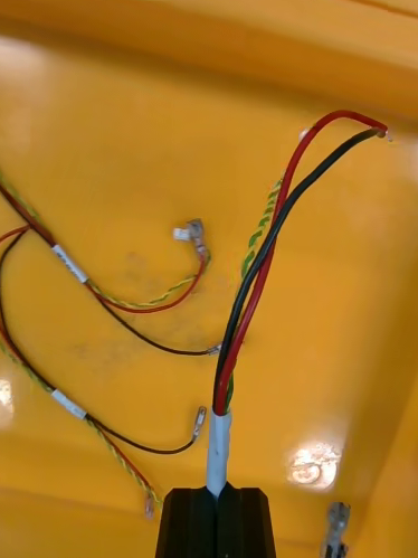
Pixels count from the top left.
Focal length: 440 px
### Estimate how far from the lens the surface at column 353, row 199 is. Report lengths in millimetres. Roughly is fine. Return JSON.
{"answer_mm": 225}

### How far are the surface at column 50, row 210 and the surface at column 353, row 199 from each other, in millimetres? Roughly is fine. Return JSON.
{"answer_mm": 155}

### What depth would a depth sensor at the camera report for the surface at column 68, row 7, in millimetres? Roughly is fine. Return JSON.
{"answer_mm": 169}

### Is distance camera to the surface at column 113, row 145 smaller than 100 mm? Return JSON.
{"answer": false}

